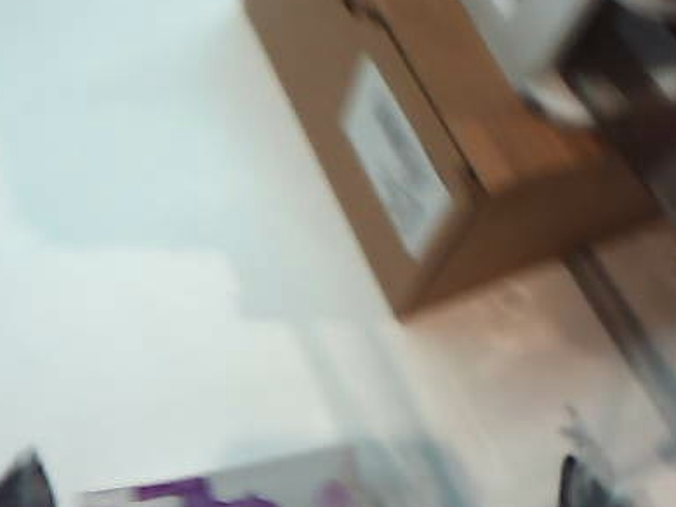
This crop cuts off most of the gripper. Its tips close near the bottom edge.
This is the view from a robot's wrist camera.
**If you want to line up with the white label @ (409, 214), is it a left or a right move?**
right

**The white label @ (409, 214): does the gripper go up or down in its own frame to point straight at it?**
down

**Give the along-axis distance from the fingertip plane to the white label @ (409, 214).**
15.3 centimeters

